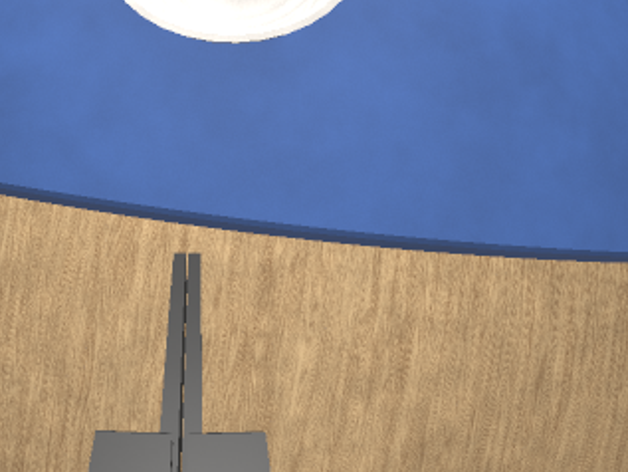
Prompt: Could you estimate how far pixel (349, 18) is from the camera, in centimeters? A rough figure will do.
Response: 20

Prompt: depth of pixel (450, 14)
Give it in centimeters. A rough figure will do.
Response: 21

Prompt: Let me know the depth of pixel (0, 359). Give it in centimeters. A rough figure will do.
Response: 78

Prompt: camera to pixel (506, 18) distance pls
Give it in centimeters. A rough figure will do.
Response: 21

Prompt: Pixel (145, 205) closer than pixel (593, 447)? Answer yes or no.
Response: Yes

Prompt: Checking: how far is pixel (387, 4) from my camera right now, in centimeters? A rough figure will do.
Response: 20

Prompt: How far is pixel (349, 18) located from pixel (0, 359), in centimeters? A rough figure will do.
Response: 91

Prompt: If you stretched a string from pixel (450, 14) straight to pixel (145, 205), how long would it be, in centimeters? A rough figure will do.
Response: 16

